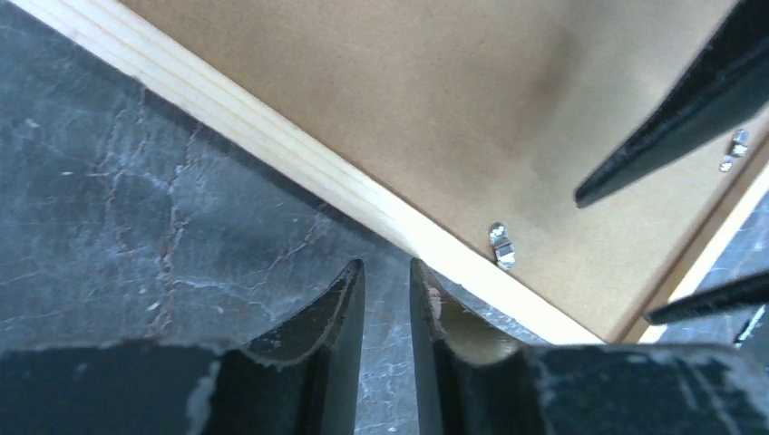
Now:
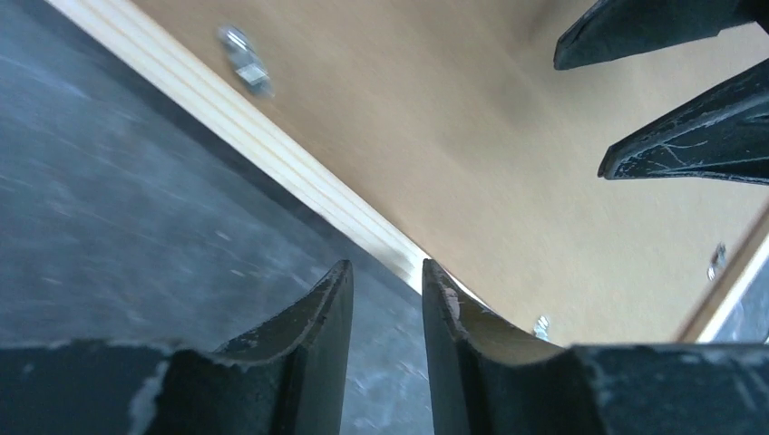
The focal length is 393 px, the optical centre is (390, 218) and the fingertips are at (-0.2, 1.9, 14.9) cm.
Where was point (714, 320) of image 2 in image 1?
[727, 222]
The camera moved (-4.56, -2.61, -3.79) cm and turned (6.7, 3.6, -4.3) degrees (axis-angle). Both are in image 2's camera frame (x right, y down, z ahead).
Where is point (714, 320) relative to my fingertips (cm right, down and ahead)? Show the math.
Same point in image 1: (727, 222)
Lens distortion: small
Corrected for the turn = (727, 222) rotated by (-6.7, -3.6, 4.3) degrees = (687, 290)
Shift in y = 290 - 320 = -30 px
Pixels from centre = 290 - 218 = 72 px
Depth = (focal length · move down - pixels from centre · move ahead) / shift = (393 · (-2.61) - 72 · (-3.79)) / (-30) = (-1025.73 - (-272.88)) / (-30) = -752.85 / (-30) = 25.1 cm
Right of the camera ≈ 20.9 cm
Down from the camera ≈ 6.6 cm
Offset = (right, down, depth) - fingertips = (20.9, 6.6, 25.1) - (-0.2, 1.9, 14.9) = (21.1, 4.7, 10.2) cm
Is that point where the fingertips would close? no
